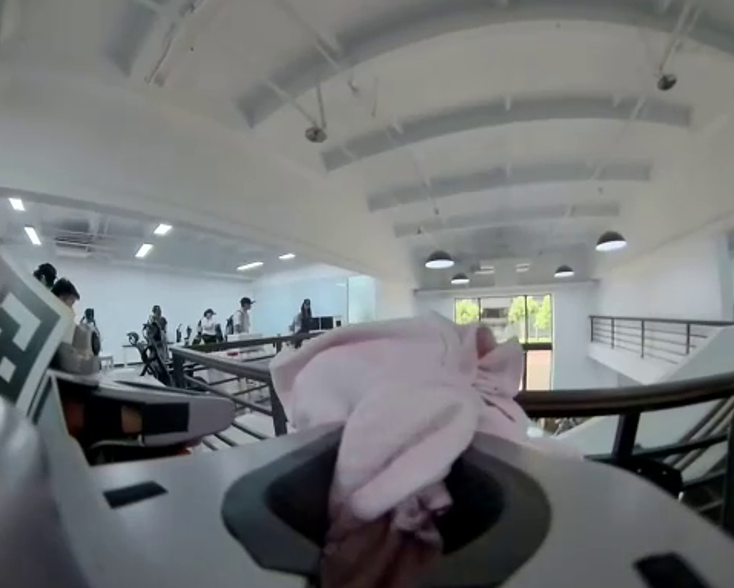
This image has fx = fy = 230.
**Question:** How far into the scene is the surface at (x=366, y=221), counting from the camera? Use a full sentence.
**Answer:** Looking through the camera, the surface at (x=366, y=221) is about 473 cm away.

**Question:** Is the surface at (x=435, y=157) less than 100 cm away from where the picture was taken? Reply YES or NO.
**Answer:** NO.

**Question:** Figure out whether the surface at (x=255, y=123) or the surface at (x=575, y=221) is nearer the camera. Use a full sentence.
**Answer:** Comparing how far the surface at (x=575, y=221) and the surface at (x=255, y=123) are from the camera, the nearer is the surface at (x=255, y=123).

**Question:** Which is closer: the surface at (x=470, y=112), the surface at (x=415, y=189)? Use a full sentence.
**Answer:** Between the surface at (x=470, y=112) and the surface at (x=415, y=189), the one that comes first in depth is the surface at (x=470, y=112).

